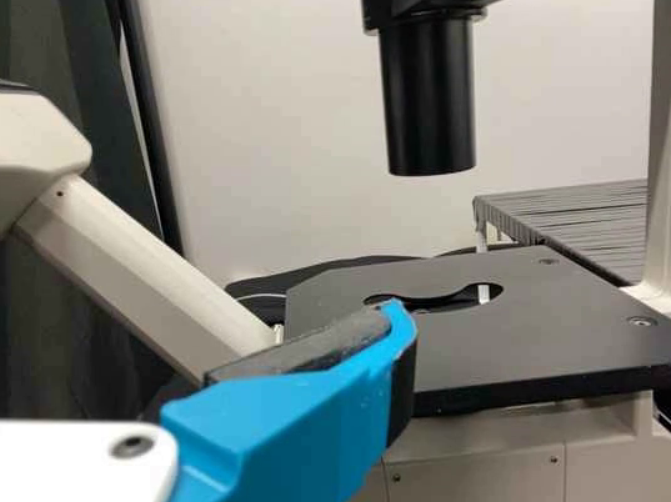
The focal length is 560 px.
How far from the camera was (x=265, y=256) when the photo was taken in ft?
4.034

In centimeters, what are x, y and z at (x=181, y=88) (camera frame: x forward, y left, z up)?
(114.0, 31.3, 33.2)

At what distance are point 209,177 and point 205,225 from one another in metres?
0.104

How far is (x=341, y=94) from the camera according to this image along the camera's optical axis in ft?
3.725

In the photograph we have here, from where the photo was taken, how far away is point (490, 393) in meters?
0.262

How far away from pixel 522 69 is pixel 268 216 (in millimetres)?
595

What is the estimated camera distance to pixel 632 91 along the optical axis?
112.3 cm

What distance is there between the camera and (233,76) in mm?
1130

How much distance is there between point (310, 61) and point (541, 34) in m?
0.452

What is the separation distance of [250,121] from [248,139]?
0.036 meters

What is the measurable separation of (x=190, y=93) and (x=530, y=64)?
2.235 ft

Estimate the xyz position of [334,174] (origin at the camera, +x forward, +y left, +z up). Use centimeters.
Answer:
(117.8, 0.3, 16.2)

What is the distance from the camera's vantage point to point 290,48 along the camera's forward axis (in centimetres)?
111.4

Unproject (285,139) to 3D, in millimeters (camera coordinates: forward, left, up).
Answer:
(1160, 104, 232)

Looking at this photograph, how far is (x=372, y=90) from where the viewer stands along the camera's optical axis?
1.134 m

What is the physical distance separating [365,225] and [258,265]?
9.93 inches

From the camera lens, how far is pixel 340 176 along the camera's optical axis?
3.871 feet

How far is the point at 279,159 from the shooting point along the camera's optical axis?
1171mm
